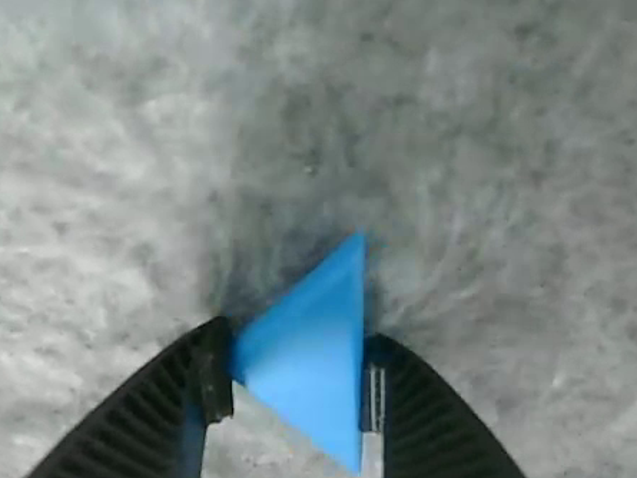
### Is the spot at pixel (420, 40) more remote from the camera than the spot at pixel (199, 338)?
no

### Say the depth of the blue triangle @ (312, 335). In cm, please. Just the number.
10.5

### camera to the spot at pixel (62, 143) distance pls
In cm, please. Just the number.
10.1

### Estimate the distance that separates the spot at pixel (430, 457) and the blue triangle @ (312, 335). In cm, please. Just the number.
2.6

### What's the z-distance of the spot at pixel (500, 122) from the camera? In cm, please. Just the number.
9.7

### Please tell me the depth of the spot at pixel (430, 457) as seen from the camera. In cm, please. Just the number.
9.3

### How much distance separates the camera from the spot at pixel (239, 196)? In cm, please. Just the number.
10.5

